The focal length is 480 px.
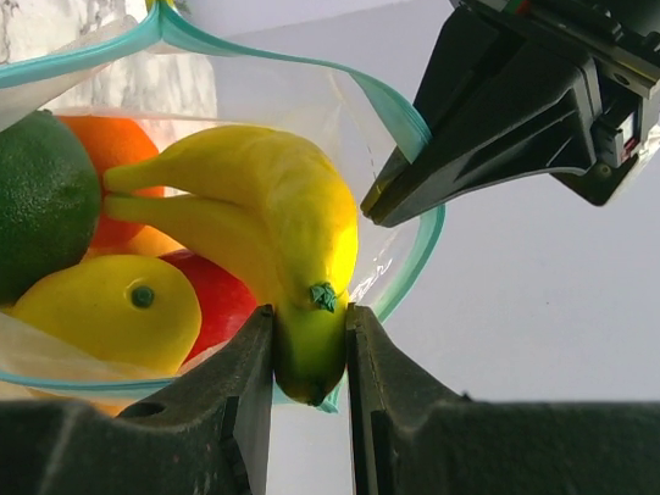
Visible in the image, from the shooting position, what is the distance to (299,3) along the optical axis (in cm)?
83.4

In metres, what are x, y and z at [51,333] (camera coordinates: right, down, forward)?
(-0.103, 0.032, 0.177)

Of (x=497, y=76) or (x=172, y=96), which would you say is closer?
(x=497, y=76)

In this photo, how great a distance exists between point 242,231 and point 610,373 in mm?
706

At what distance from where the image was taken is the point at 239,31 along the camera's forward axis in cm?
87.8

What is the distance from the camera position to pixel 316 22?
0.878 m

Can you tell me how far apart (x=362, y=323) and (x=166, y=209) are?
112mm

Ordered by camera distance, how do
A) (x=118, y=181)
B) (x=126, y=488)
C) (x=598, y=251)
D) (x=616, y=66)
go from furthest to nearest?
(x=598, y=251) > (x=118, y=181) > (x=616, y=66) > (x=126, y=488)

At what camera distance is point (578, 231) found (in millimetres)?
734

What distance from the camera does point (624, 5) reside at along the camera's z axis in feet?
0.544

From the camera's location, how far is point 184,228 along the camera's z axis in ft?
0.624

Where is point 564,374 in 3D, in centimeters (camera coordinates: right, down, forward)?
(35.0, 19.1, 70.2)

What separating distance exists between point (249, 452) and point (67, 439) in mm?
56

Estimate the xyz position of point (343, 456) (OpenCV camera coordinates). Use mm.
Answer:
(21, 326, 738)

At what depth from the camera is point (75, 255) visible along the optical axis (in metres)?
0.203

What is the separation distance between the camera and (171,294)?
189mm

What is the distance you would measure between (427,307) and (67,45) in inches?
22.88

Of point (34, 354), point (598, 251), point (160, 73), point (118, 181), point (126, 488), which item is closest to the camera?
point (126, 488)

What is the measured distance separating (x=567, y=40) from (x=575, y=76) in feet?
0.040

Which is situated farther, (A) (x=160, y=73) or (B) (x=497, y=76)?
(A) (x=160, y=73)

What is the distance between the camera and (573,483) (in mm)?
30

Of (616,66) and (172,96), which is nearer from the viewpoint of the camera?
(616,66)

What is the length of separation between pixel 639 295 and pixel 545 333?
0.484ft
